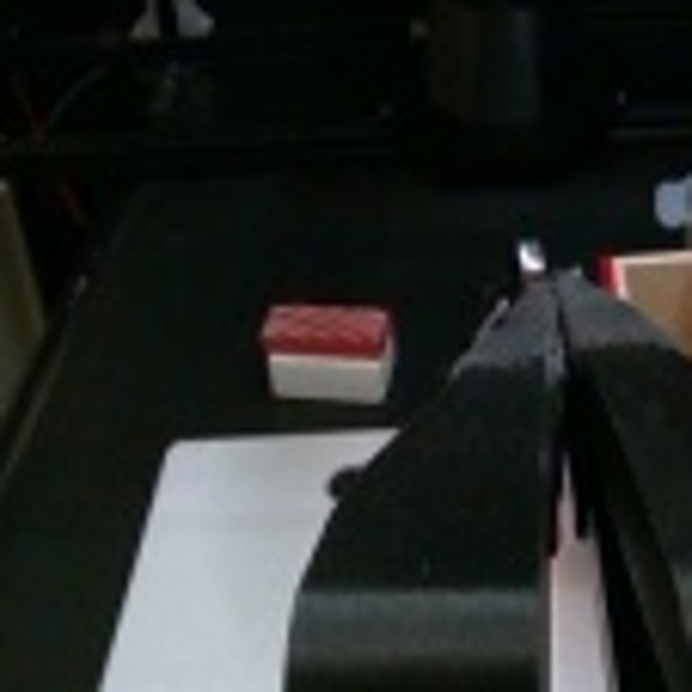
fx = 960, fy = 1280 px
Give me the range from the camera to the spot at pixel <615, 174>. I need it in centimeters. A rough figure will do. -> 71
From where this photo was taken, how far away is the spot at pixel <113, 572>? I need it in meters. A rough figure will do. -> 0.52
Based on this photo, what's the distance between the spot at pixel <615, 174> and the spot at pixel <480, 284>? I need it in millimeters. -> 150
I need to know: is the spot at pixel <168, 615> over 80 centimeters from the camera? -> nope
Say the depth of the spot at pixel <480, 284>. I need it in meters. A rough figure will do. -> 0.64
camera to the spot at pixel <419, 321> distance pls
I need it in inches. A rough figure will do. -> 24
